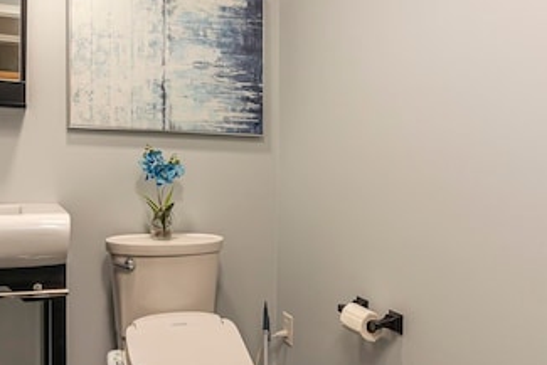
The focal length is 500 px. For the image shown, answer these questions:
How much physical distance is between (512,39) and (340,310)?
91 cm

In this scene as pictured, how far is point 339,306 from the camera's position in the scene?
5.51 ft

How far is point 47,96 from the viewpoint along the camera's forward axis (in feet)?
5.64

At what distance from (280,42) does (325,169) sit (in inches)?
24.7

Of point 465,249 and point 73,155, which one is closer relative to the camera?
point 465,249

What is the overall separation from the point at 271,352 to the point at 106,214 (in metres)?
0.89

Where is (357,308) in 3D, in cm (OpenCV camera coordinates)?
(25, 39, 152)

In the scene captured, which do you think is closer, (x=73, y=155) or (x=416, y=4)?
(x=416, y=4)

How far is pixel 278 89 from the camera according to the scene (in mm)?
2120

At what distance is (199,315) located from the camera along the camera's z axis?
5.23ft

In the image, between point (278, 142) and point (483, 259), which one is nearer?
point (483, 259)

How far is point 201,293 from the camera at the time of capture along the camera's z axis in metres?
1.70

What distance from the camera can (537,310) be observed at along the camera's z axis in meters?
1.10

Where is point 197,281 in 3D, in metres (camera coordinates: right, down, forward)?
(-0.27, 0.35, 1.69)

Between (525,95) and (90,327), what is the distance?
152 centimetres

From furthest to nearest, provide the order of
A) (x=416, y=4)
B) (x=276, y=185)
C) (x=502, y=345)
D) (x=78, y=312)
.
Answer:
1. (x=276, y=185)
2. (x=78, y=312)
3. (x=416, y=4)
4. (x=502, y=345)

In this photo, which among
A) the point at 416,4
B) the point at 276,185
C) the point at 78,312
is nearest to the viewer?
the point at 416,4

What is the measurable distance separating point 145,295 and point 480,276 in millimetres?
992

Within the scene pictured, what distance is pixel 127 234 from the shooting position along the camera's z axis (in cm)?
181

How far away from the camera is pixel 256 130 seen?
80.9 inches

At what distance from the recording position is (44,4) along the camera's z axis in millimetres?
1731

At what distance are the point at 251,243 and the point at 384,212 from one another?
69cm

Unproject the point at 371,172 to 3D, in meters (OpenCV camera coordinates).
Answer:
(0.29, -0.02, 1.59)
